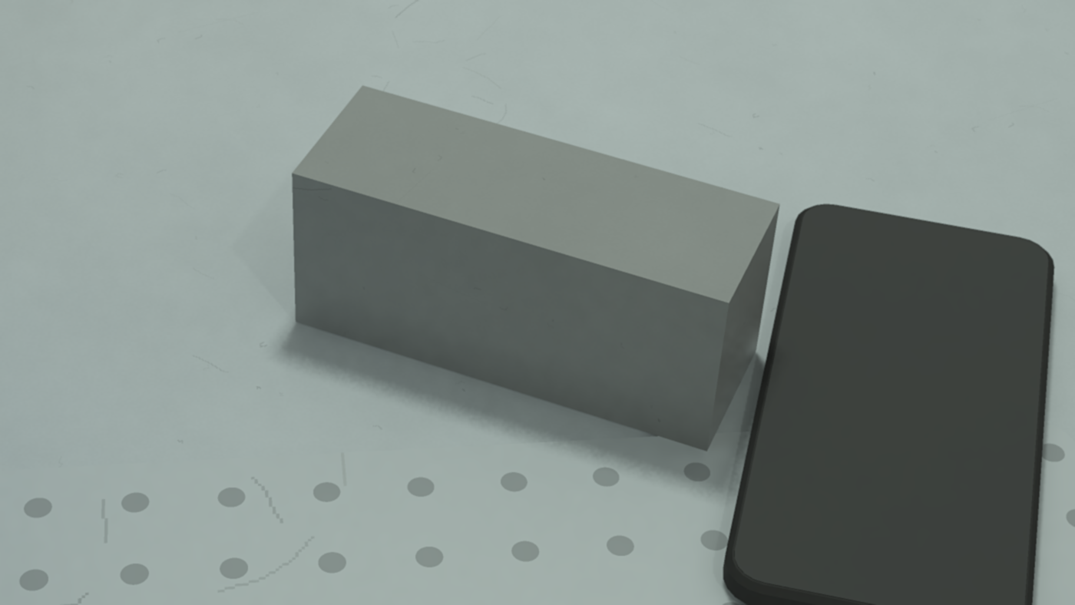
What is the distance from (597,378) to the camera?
543 millimetres

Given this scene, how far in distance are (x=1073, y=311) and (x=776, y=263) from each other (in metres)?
0.080

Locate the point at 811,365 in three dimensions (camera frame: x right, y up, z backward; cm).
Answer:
(6.9, -1.6, -55.8)

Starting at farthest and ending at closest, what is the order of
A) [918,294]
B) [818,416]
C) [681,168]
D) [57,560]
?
[681,168] > [918,294] > [818,416] > [57,560]

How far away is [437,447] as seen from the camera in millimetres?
540

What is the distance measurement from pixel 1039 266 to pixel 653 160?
0.113 metres

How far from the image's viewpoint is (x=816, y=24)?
689mm

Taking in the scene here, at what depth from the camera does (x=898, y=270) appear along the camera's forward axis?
0.588 meters

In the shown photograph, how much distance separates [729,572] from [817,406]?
60 millimetres

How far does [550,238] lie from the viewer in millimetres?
526

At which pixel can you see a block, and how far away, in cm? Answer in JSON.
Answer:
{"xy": [531, 263], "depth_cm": 52.8}

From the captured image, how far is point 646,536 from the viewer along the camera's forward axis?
1.713 feet

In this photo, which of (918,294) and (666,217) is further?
(918,294)

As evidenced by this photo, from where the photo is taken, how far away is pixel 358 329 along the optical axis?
0.565m

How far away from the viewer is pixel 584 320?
53.3 cm

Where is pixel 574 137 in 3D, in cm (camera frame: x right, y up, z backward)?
(1.1, 4.8, -63.8)

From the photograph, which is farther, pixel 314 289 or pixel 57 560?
pixel 314 289

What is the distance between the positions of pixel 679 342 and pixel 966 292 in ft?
0.322
